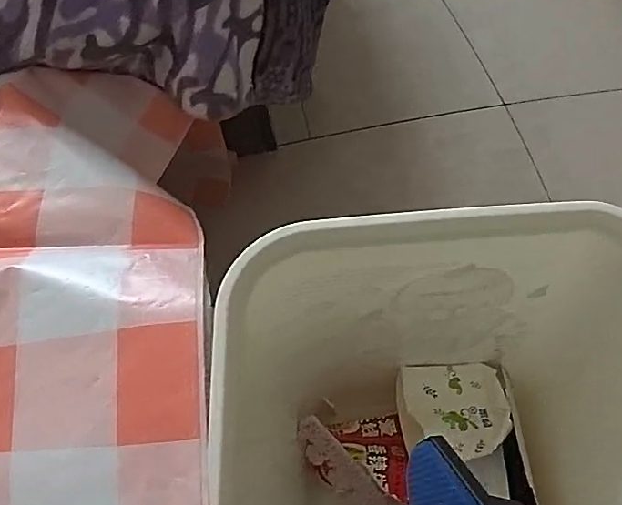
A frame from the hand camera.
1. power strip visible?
no
2. Compare the depth of pixel (142,406) and pixel (273,25); which is closer to the camera? Use a full sentence.
When pixel (142,406) and pixel (273,25) are compared by distance to the camera, the closer is pixel (142,406).
3. Give the pixel coordinates of the pinkish strip. Write 'not visible' for anything that's not in the picture.
(352,489)
4. Where in the image can you see a green-printed carton? Write 'not visible' for anything that's not in the picture.
(453,411)
